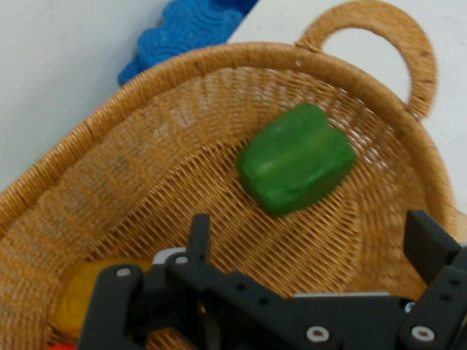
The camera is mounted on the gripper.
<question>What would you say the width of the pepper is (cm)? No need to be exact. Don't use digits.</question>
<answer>Seven centimetres</answer>
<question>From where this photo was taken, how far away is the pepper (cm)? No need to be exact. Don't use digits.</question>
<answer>Thirty centimetres</answer>
